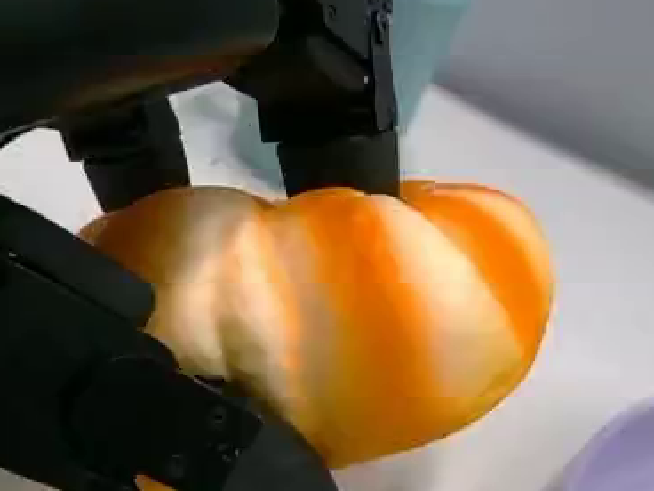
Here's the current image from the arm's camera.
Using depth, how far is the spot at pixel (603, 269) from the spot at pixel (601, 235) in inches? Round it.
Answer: 1 in.
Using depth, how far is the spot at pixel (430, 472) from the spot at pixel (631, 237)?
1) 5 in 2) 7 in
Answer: 2
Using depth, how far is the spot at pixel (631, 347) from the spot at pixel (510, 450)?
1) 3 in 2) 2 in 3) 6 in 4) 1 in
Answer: 1
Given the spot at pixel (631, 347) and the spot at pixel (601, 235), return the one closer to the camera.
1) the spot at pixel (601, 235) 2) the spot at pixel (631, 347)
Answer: 2
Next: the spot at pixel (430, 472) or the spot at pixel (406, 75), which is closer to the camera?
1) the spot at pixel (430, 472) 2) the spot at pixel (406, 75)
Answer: 1
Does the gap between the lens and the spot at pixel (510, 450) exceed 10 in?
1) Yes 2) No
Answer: 2
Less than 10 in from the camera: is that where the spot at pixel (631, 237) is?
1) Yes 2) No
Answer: 2
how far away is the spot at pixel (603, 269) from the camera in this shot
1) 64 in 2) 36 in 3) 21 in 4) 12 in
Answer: 4
